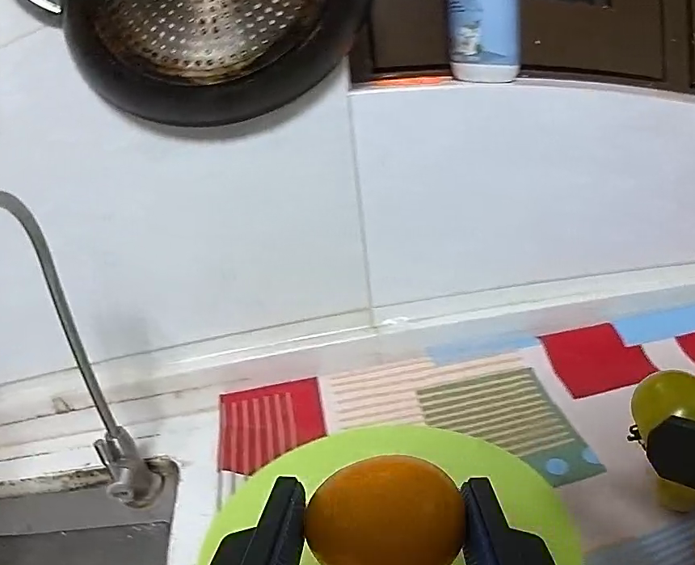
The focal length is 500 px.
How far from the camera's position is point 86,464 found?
0.381 metres

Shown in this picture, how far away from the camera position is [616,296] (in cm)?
45.5

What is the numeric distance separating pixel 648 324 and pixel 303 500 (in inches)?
18.30

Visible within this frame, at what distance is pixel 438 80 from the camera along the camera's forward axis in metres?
0.398

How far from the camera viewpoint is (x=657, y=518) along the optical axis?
0.813 ft

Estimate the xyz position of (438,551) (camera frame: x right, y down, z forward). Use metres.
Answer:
(0.019, 0.057, 0.094)

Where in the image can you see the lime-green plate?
(536, 511)

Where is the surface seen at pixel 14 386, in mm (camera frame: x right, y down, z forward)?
(-334, 88, 407)

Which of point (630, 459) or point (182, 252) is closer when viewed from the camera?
point (630, 459)

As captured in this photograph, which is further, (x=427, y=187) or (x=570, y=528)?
(x=427, y=187)

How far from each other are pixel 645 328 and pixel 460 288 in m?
0.203

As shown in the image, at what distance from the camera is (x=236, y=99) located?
0.334 meters

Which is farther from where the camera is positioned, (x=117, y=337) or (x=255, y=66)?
(x=117, y=337)

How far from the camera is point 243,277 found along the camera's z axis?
0.412 m

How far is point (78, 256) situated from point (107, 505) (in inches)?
8.23

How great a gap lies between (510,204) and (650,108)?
0.184 meters

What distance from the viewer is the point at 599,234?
0.445 m

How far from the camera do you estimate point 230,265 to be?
16.01 inches
